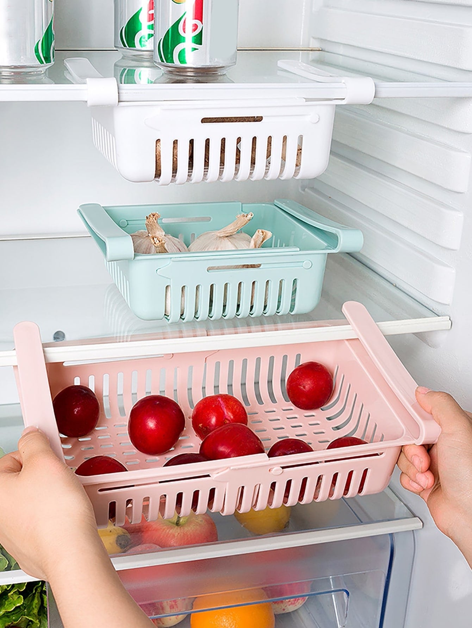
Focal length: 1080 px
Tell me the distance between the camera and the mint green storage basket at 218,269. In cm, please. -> 83.9 cm
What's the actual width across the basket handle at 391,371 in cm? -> 1.8 cm
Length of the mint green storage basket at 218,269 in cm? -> 20.0 cm
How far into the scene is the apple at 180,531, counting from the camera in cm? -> 86.9 cm
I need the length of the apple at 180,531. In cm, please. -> 6.0 cm
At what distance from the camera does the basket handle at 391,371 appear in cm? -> 82.6 cm
